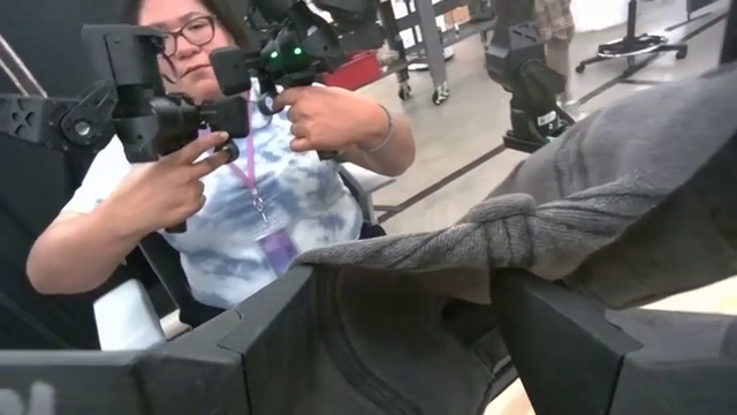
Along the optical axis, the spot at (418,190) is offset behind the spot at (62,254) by 169.5 centimeters.
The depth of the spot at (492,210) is 9.4 centimeters.
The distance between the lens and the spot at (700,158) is 8.7 centimeters.
